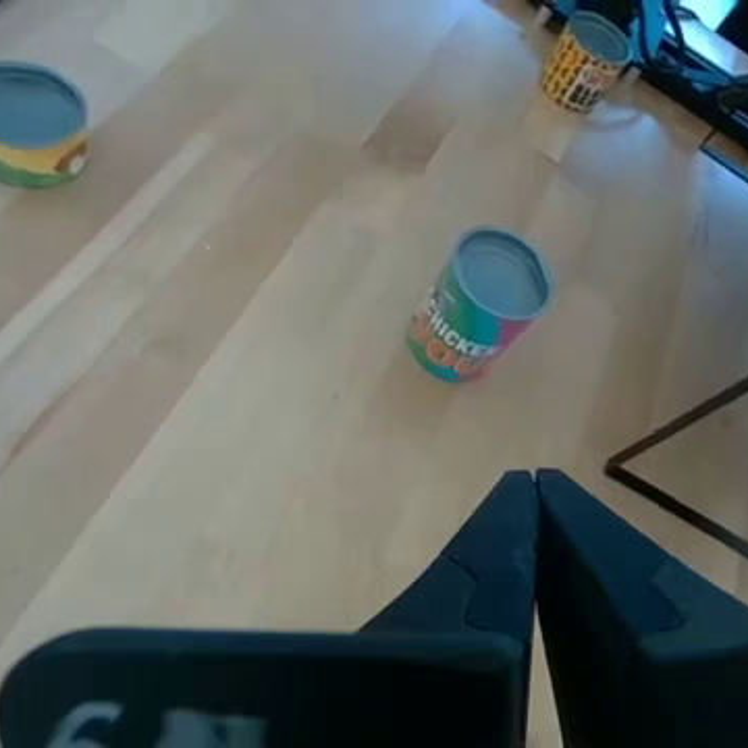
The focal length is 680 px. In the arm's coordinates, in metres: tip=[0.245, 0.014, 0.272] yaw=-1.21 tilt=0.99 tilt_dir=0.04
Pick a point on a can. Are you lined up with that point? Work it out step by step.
Can: at (489, 298)
Where the gripper would land if lowered vertically: (243, 700)
Error right in the image: about 0.087 m
Error up in the image: about 0.205 m
Image right, in the arm's axes = (cos(yaw), sin(yaw)) = (cos(-1.21), sin(-1.21)) = (0.353, -0.936)
Image up, in the arm's axes = (-sin(yaw), cos(yaw)) = (0.936, 0.353)
Move = error right * image right + error up * image up = 0.087 * (0.353, -0.936) + 0.205 * (0.936, 0.353) = (0.223, -0.009) m
Goal = tip + move = (0.245, 0.014) + (0.223, -0.009) = (0.468, 0.005) m
Distance to move = sqrt(0.223^2 + (-0.009)^2) = 0.223 m
Lined up (within 0.02 m)? 0.223 >= 0.02, so no
